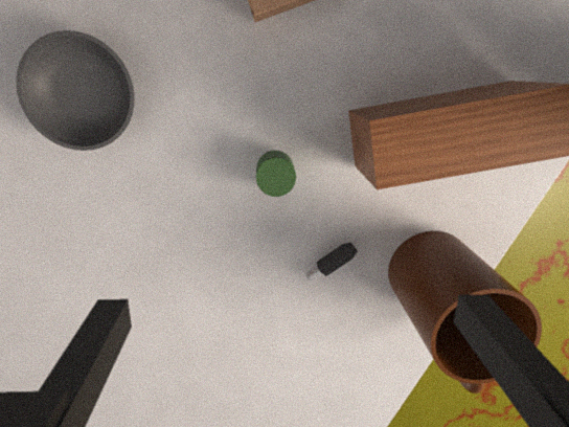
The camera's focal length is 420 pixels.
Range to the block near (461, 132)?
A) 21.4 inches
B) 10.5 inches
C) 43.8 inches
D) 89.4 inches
B
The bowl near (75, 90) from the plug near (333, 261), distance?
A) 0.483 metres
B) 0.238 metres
B
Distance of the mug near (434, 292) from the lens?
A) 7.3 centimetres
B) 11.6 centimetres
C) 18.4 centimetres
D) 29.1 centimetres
D
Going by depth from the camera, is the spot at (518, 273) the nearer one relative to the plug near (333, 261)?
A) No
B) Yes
A
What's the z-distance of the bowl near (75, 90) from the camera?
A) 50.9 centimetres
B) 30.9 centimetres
B
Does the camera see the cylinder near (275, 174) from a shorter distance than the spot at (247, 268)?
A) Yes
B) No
A
